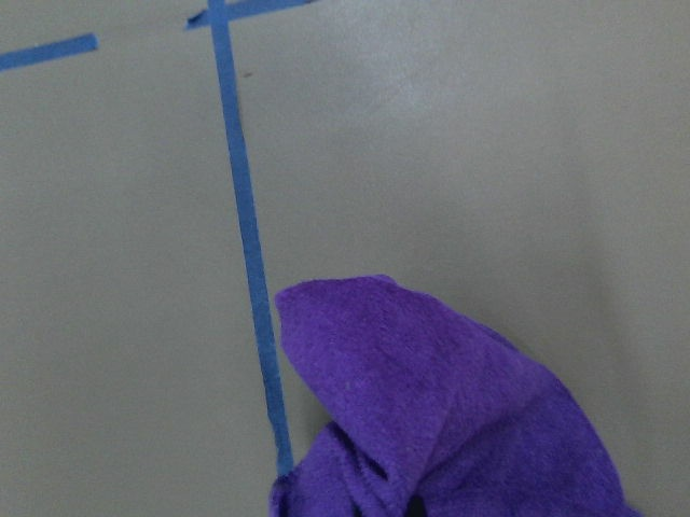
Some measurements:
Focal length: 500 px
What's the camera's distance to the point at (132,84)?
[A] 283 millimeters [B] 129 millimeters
[A] 283 millimeters
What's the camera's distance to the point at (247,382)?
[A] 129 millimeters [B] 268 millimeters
[B] 268 millimeters
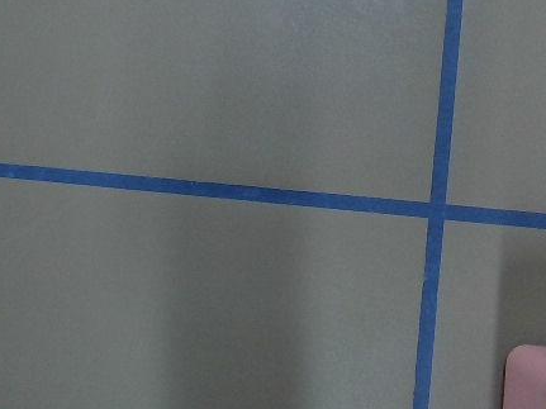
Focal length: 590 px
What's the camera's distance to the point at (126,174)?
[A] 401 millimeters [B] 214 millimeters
[A] 401 millimeters
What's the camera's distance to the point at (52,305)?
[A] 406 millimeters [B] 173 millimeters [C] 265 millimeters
[A] 406 millimeters
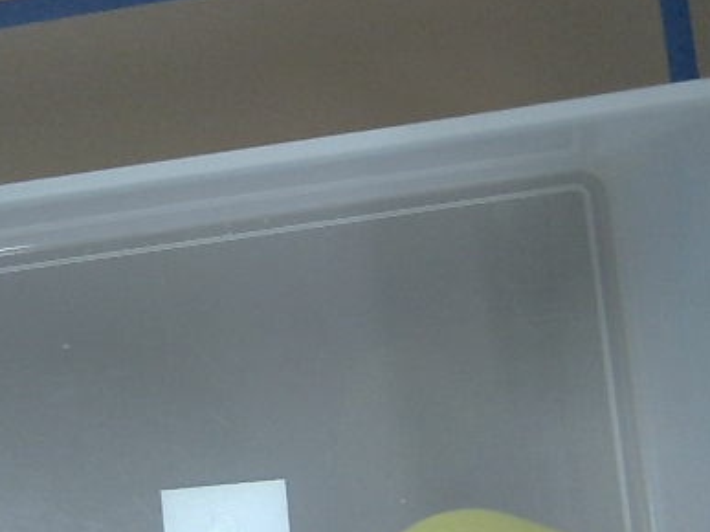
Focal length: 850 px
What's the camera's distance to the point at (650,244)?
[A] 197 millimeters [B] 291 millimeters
[B] 291 millimeters
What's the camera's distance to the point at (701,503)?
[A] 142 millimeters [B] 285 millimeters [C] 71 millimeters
[B] 285 millimeters
